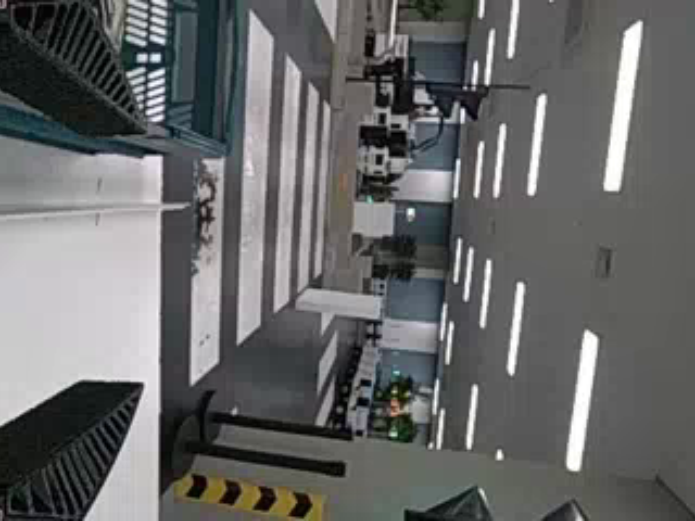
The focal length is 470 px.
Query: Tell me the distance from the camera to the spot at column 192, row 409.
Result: The z-distance from the camera to the spot at column 192, row 409 is 2.58 m.
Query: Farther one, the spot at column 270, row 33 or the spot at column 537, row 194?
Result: Out of the spot at column 270, row 33 and the spot at column 537, row 194, the one further from the camera is the spot at column 537, row 194.
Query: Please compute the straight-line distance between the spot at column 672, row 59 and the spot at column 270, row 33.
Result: The actual distance between the spot at column 672, row 59 and the spot at column 270, row 33 is close to 2.69 m.
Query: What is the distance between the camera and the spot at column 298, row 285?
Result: The distance from the camera to the spot at column 298, row 285 is 5.13 m.
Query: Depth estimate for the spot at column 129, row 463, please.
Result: The z-distance from the camera to the spot at column 129, row 463 is 0.61 m.
